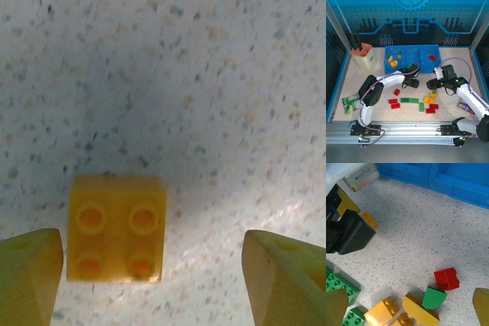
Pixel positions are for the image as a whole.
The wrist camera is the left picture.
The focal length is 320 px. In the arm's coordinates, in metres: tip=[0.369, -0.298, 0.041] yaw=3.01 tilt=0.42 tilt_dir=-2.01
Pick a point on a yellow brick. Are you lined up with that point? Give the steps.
Yellow brick: at (118, 239)
Spot straight below the gripper: (148, 236)
Offset right in the image ≈ -0.010 m
Offset up in the image ≈ -0.001 m
Image right, in the arm's axes = (cos(yaw), sin(yaw)) = (cos(3.01), sin(3.01)) = (-0.991, 0.131)
Image up, in the arm's axes = (-sin(yaw), cos(yaw)) = (-0.131, -0.991)
Move = offset right * image right + offset up * image up = -0.010 * (-0.991, 0.131) + (-0.001) * (-0.131, -0.991) = (0.010, 0.000) m
Target = tip + move = (0.369, -0.298) + (0.010, 0.000) = (0.379, -0.298) m
Length of the move = sqrt(0.010^2 + 0.000^2) = 0.010 m
Lined up (within 0.02 m)? 0.010 < 0.02, so yes
